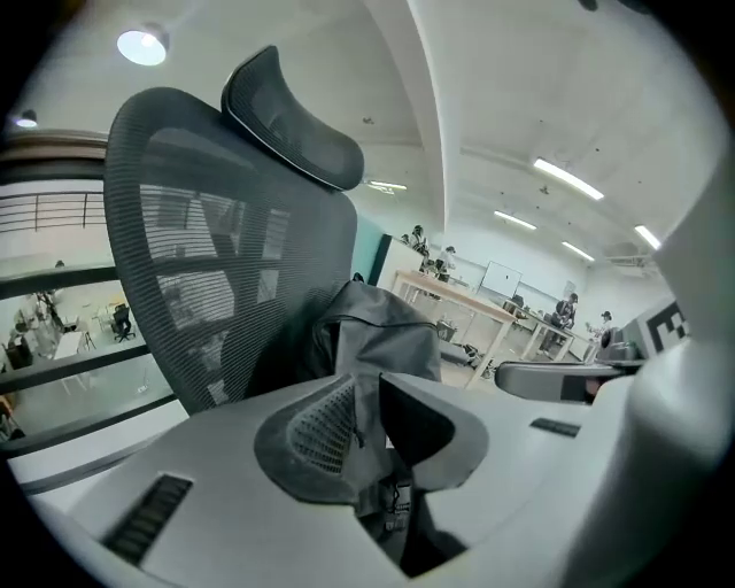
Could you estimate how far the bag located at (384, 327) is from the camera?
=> 275 millimeters
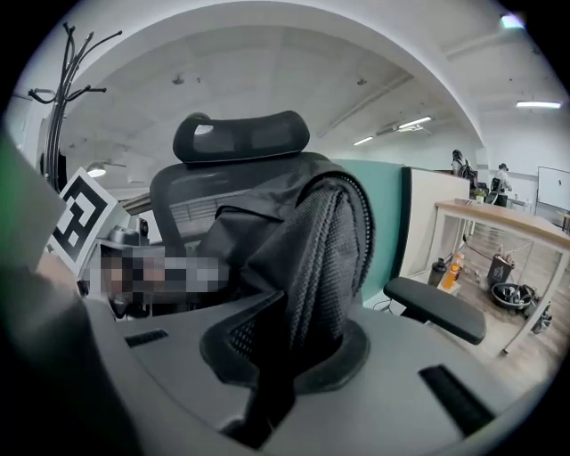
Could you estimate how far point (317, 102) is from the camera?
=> 2939 millimeters
